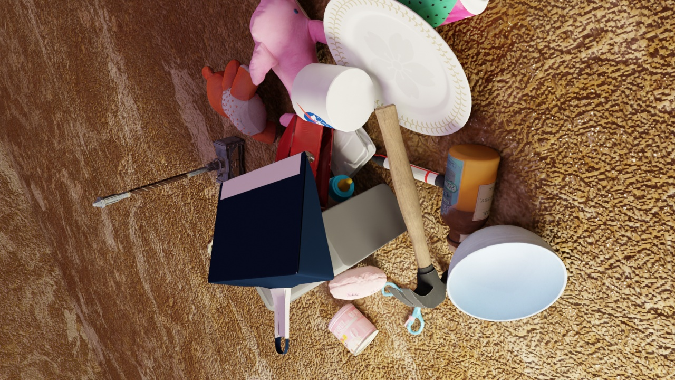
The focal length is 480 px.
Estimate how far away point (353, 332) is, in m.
0.902
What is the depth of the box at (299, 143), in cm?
82.4
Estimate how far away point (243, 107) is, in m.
0.876
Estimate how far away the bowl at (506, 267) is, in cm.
65.9
